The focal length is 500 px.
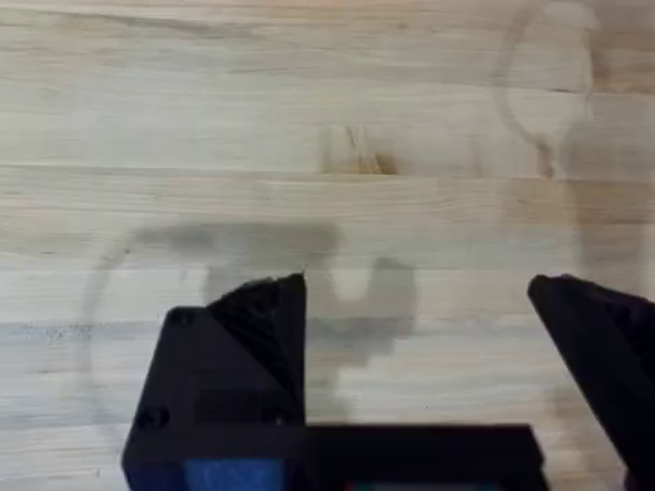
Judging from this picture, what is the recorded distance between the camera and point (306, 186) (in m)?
0.47

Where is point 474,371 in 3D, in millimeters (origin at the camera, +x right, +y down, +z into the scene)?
(144, 124, 494)

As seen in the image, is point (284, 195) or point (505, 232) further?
point (505, 232)

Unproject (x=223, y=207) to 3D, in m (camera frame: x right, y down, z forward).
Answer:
(-0.096, -0.035, 0.454)

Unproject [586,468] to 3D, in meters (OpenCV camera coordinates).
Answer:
(0.262, 0.226, 0.513)

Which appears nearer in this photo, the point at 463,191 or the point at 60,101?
the point at 60,101

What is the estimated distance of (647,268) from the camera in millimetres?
530

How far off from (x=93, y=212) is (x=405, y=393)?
0.34 m

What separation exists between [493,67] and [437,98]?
0.07 metres

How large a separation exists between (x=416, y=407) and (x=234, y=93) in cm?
34.4

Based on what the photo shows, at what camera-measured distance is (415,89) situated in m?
0.49

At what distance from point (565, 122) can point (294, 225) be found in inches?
11.73

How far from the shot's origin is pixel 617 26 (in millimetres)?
531

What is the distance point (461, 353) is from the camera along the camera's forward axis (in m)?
0.49

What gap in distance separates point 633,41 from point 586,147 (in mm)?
126

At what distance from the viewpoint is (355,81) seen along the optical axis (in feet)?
1.57

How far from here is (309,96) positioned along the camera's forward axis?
47.1cm

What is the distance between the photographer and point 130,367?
1.430 ft

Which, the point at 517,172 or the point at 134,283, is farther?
the point at 517,172

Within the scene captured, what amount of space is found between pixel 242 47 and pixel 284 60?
1.61 inches

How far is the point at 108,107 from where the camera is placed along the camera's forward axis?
1.437 feet
